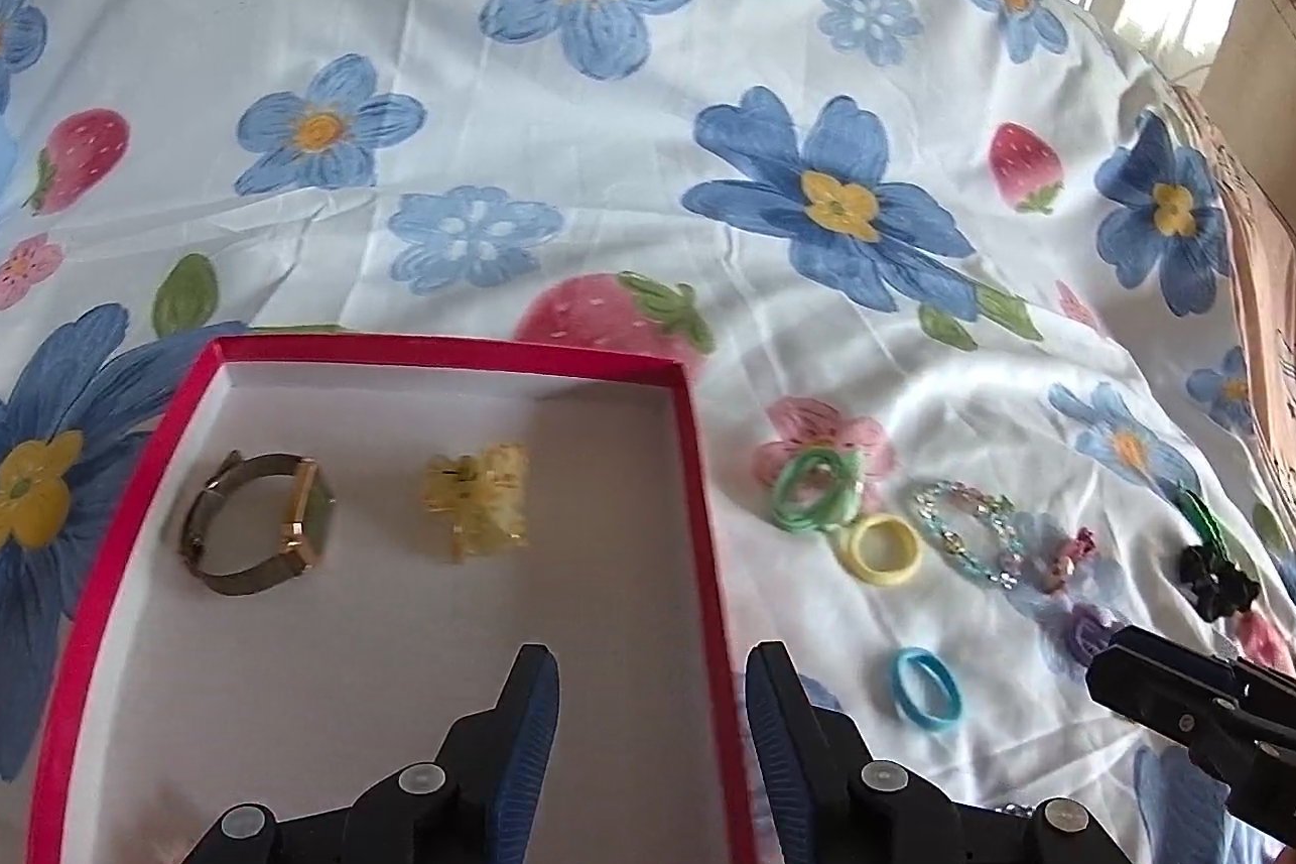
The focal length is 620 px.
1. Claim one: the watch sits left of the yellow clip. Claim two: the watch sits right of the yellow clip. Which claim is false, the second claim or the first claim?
The second claim
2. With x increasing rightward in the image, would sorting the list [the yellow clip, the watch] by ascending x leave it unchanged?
No
